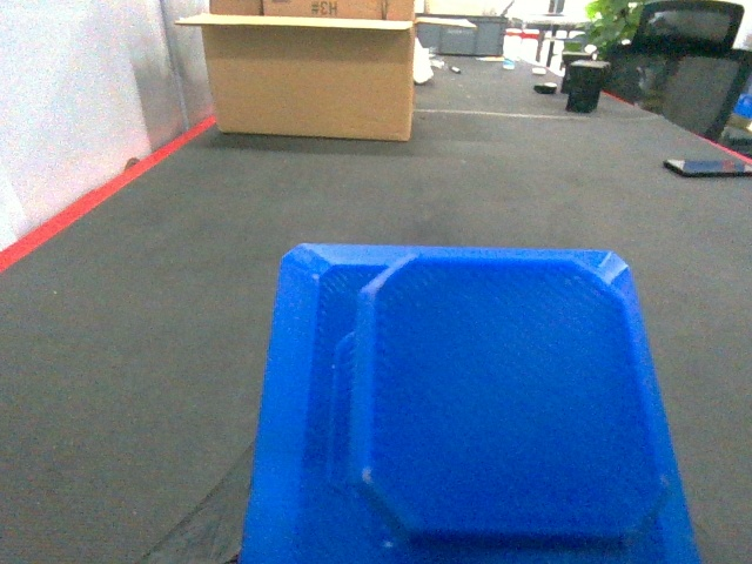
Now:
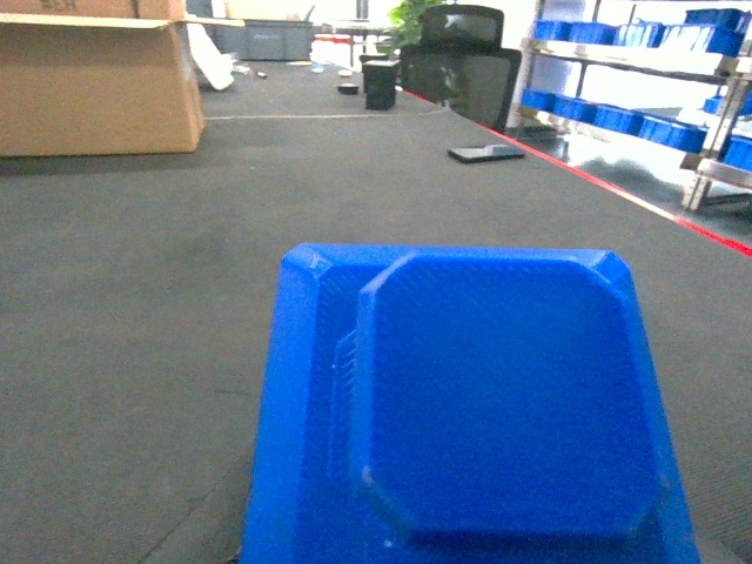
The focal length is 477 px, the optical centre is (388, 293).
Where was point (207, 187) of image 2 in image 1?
[425, 176]
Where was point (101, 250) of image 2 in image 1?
[347, 223]
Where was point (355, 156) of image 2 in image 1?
[562, 159]
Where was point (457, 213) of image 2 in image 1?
[680, 229]
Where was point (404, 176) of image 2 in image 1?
[617, 184]
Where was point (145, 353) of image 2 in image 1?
hidden
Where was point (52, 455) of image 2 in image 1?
hidden
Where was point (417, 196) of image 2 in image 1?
[633, 207]
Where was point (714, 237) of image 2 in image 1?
out of view
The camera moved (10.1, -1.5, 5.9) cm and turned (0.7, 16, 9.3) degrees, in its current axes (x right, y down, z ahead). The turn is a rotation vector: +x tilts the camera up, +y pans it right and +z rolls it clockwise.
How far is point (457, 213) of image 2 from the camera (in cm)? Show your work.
Same point in image 1: (680, 229)
Lens distortion: small
With the camera's turn undone = (680, 229) rotated by (-0.7, -16, -9.3) degrees = (509, 211)
Disparity in x = 509 − 457 = 52 px
Pixels from centre = 509 − 388 = 121 px
Depth = (focal length × move right − pixels from centre × move ahead) / disparity = (477 × 10.1 − 121 × 5.9) / 52 = (4817.7 − 713.9) / 52 = 4103.8 / 52 = 78.9 cm
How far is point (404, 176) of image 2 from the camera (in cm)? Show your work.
Same point in image 1: (617, 184)
Lens distortion: small
With the camera's turn undone = (617, 184) rotated by (-0.7, -16, -9.3) degrees = (451, 176)
Disparity in x = 451 − 404 = 47 px
Pixels from centre = 451 − 388 = 63 px
Depth = (focal length × move right − pixels from centre × move ahead) / disparity = (477 × 10.1 − 63 × 5.9) / 47 = (4817.7 − 371.7) / 47 = 4446 / 47 = 94.6 cm
